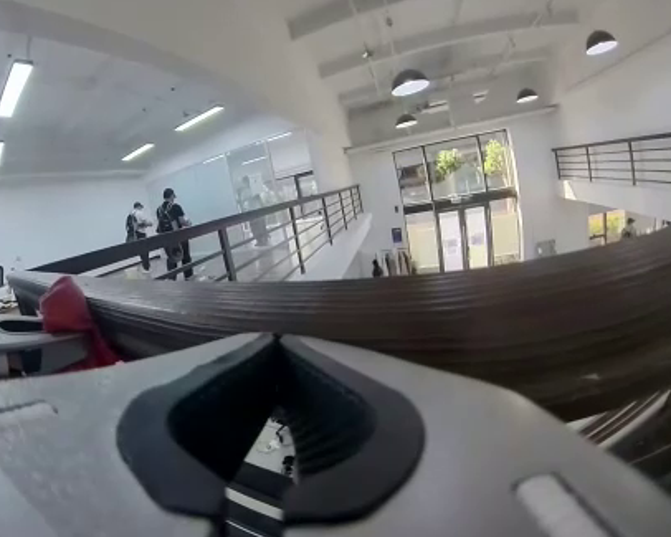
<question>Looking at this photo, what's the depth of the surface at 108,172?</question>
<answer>About 420.8 centimetres.</answer>
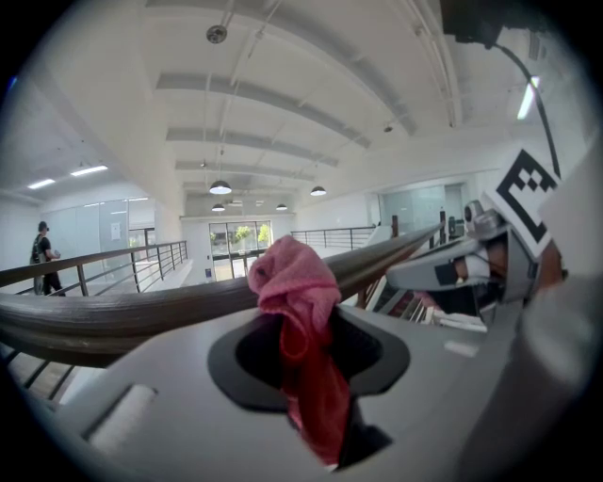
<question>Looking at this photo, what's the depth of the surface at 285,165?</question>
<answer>About 504.5 centimetres.</answer>
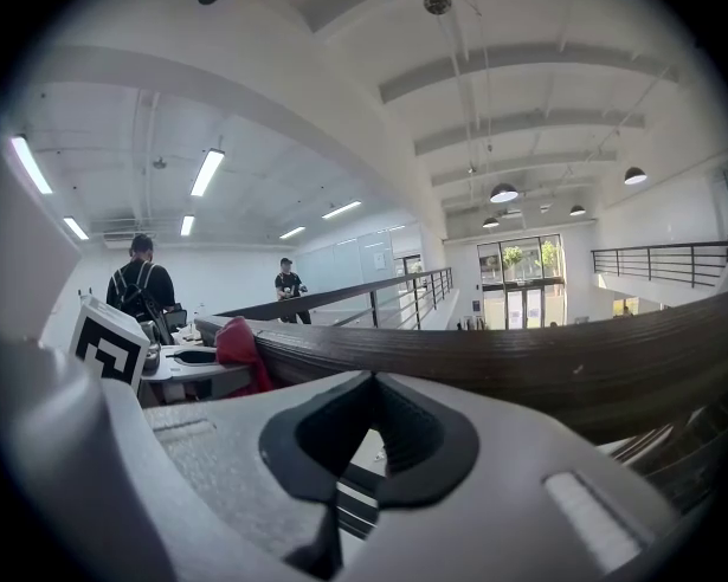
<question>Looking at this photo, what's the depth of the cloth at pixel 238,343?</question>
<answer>About 18.6 centimetres.</answer>
